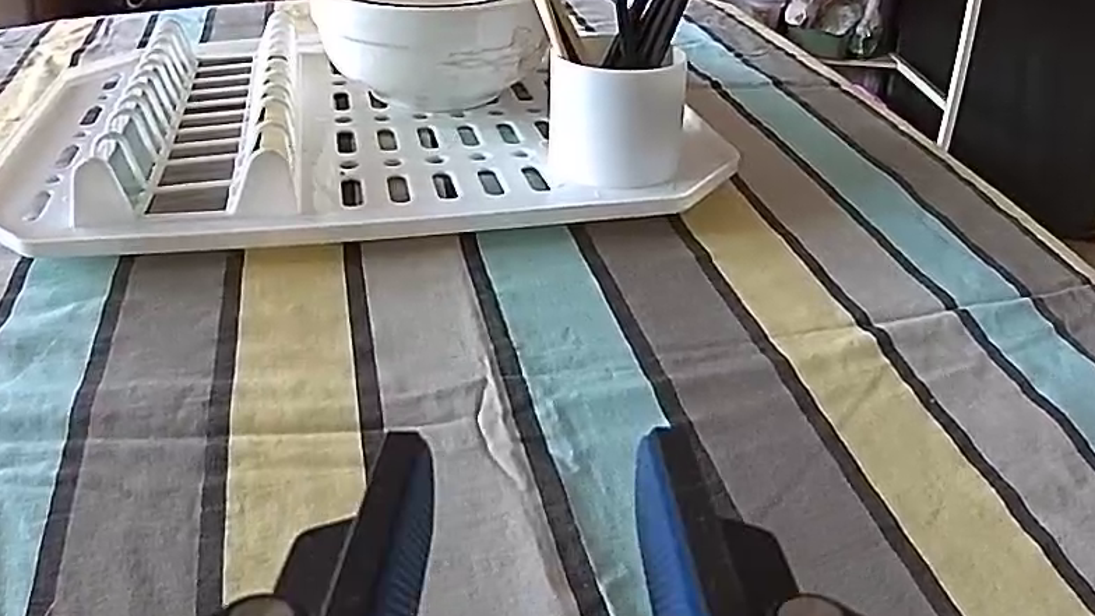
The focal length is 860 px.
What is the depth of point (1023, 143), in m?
1.812
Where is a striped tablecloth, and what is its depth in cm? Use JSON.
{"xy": [404, 389], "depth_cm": 29.3}
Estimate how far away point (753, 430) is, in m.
0.284
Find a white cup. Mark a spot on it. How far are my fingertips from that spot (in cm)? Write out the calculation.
Where the fingertips would meet: at (527, 456), depth ≈ 13.1 cm
White cup: at (618, 118), depth ≈ 39.7 cm
Ahead = object depth - fingertip depth = 39.7 - 13.1 = 26.6 cm
Right of the fingertips ≈ 4.2 cm
Down from the fingertips ≈ -8.8 cm
Total distance = √(ahead² + right² + down²) = √(26.6² + 4.2² + (-8.8)²) = 28.3 cm
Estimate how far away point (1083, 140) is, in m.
1.798
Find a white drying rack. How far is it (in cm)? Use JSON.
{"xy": [206, 222], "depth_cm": 36.3}
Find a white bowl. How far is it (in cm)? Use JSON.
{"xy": [433, 27], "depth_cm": 44.4}
